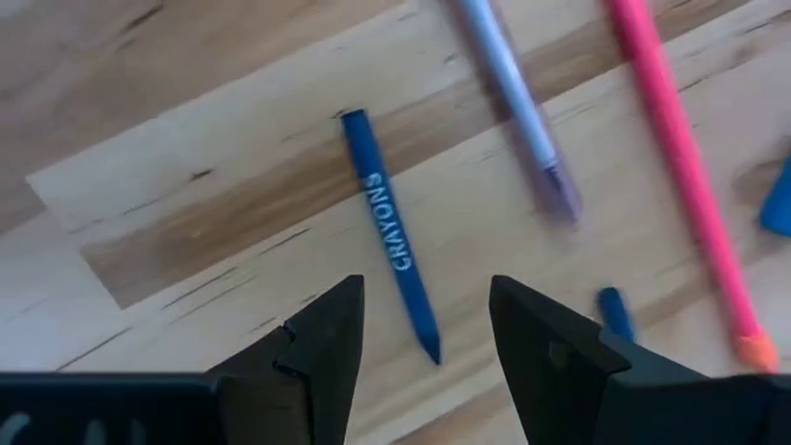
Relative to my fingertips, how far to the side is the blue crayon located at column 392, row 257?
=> Left: 1.2 centimetres.
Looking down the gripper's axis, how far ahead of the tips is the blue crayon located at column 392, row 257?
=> 2.1 centimetres.
